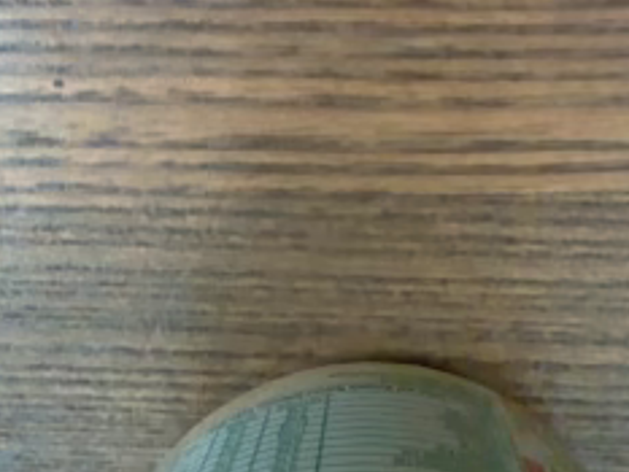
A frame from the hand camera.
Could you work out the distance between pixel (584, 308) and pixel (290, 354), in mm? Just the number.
39

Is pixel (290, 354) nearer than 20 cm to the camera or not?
Yes

